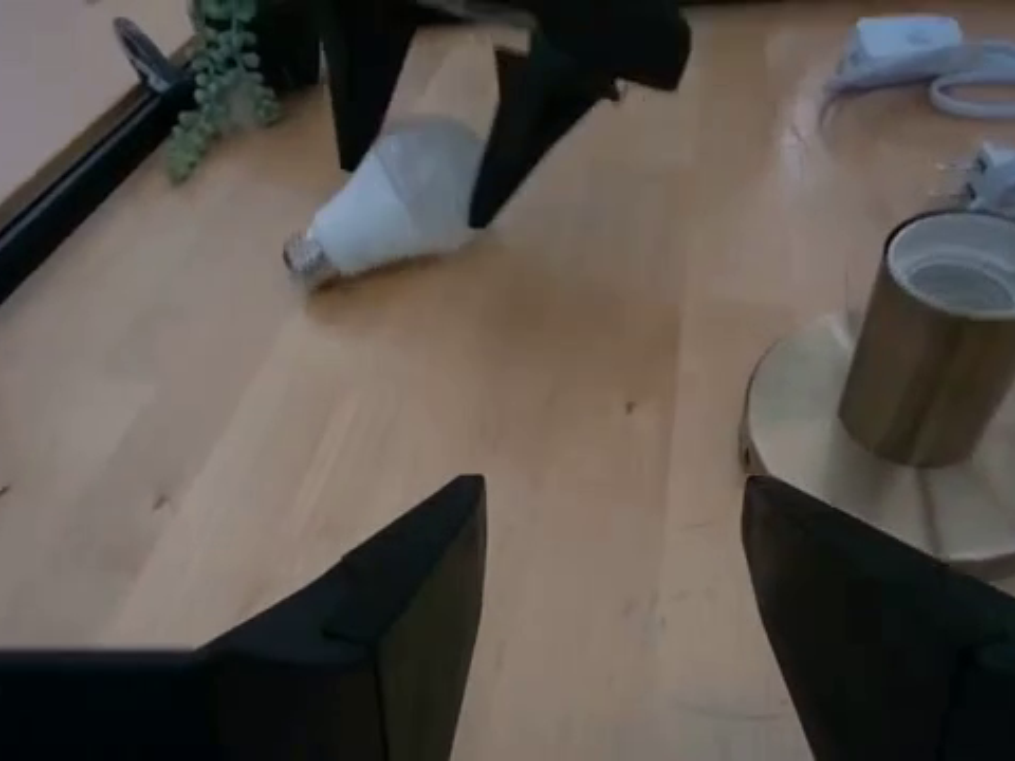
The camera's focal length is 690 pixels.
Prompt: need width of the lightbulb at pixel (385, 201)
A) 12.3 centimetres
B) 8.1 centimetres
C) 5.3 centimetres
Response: C) 5.3 centimetres

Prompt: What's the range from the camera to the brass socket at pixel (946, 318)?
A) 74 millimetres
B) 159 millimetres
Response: B) 159 millimetres

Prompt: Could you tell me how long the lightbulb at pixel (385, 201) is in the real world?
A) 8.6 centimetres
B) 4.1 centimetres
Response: A) 8.6 centimetres

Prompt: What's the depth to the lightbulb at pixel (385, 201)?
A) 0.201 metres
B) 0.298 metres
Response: B) 0.298 metres

